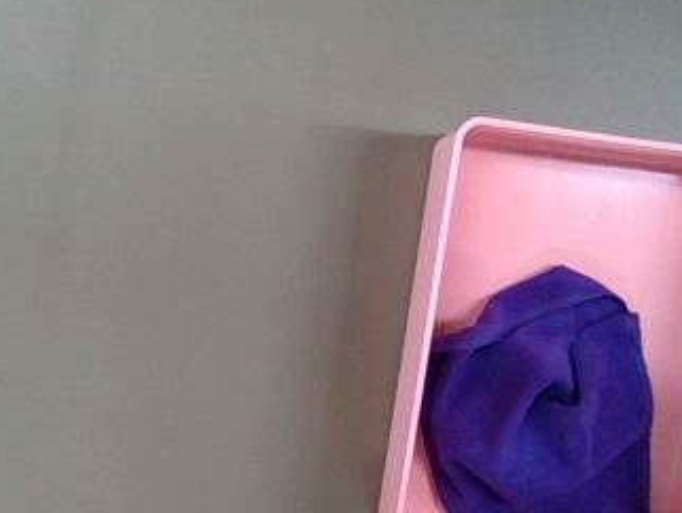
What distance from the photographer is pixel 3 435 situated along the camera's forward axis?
57.7 centimetres

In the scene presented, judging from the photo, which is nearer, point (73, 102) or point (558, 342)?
point (73, 102)

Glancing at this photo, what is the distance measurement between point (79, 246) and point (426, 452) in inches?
11.55

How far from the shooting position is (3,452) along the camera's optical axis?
579mm

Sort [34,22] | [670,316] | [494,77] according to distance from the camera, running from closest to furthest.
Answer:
1. [34,22]
2. [494,77]
3. [670,316]

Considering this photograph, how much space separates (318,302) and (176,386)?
0.394 feet

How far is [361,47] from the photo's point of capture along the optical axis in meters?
0.565

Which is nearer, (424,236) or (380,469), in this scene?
(424,236)

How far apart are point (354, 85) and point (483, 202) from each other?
0.398 ft

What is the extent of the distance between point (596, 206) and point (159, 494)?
14.98 inches

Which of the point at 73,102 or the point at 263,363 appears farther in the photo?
the point at 263,363

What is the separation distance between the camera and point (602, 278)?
60.6cm

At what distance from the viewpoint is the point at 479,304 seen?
599 millimetres

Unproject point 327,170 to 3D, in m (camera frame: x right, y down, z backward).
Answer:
(-0.011, -0.058, -0.575)

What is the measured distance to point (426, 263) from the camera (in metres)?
0.532

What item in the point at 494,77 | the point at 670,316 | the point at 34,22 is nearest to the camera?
the point at 34,22

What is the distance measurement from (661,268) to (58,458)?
0.462 m

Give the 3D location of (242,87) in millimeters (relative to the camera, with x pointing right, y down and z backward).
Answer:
(-67, -113, -560)

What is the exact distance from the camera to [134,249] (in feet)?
1.861

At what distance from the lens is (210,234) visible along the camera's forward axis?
22.51 inches

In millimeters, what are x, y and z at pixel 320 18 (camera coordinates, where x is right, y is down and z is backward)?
(-15, -158, -560)

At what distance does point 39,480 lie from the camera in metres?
0.585

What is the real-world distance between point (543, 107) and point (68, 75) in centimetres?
32.4
